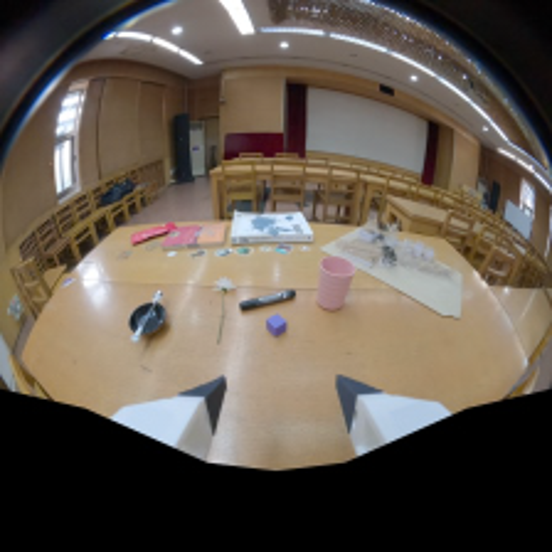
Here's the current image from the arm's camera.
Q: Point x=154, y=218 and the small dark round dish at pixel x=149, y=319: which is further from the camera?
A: Point x=154, y=218
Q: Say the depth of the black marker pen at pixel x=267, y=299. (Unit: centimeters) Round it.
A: 48 cm
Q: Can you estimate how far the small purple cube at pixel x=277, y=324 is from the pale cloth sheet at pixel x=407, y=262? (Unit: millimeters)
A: 533 mm
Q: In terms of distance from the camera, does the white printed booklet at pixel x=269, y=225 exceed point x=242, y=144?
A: No
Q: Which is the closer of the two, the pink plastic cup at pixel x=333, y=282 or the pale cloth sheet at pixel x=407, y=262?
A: The pink plastic cup
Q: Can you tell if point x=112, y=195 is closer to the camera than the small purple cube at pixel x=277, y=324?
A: No
